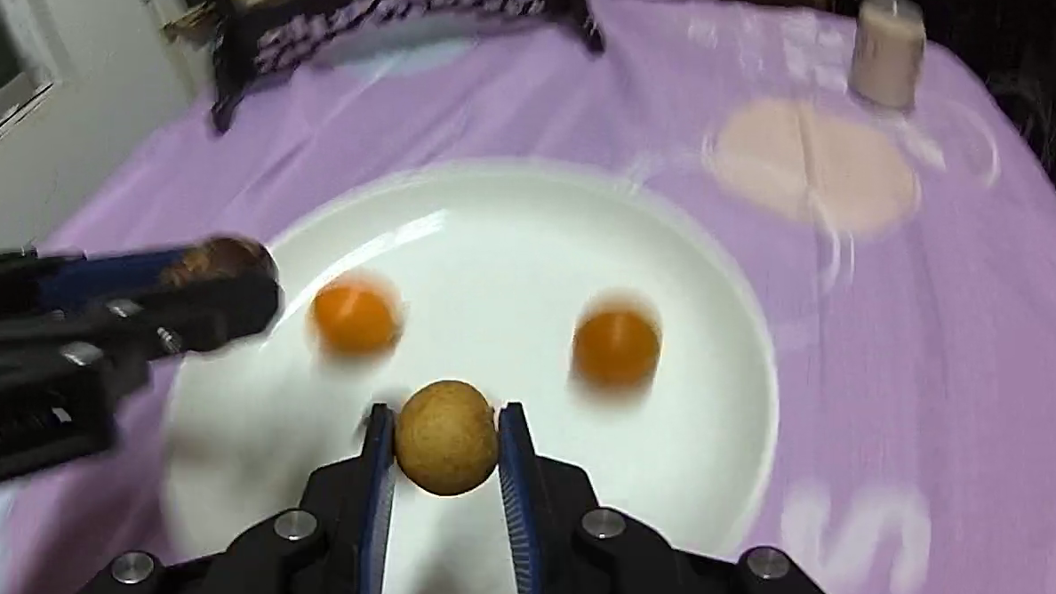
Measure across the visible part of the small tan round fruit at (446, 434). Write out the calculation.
True size: about 2.7 cm
Edge pixels: (446, 380), (446, 496)
Size in the image = 496 - 380 = 116 px
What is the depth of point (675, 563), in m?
0.07
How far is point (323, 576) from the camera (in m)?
0.07
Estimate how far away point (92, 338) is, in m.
0.09
